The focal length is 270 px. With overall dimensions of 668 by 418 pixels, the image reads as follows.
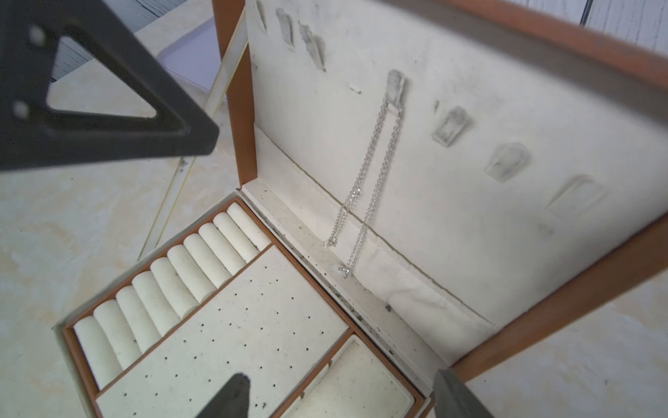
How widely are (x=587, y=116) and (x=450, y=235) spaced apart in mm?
65

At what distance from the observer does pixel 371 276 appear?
7.11 inches

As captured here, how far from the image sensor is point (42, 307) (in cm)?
26.1

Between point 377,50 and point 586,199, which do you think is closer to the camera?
point 586,199

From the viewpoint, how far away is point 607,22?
307mm

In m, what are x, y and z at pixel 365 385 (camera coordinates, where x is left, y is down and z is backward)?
(-0.020, 0.102, -0.163)

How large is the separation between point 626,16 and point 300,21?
387 mm

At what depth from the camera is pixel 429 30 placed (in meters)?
0.099

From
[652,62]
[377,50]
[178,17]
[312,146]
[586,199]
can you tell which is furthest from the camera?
[178,17]

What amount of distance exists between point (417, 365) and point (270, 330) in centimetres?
9.6

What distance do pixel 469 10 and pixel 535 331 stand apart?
109mm

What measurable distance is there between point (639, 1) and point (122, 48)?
462 mm

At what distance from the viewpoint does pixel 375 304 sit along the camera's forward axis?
0.182m

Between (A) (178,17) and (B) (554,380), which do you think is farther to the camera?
(A) (178,17)

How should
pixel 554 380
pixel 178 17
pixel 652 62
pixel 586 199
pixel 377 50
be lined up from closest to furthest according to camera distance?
pixel 652 62, pixel 586 199, pixel 377 50, pixel 554 380, pixel 178 17

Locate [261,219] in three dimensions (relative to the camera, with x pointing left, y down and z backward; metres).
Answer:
(0.060, 0.009, -0.223)

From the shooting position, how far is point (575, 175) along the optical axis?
0.084m

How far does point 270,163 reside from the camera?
0.221 m

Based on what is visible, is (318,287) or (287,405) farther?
(318,287)

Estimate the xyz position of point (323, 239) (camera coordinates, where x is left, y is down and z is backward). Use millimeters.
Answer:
(8, 23, -207)

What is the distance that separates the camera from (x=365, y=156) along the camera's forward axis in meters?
0.147

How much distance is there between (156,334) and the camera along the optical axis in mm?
183
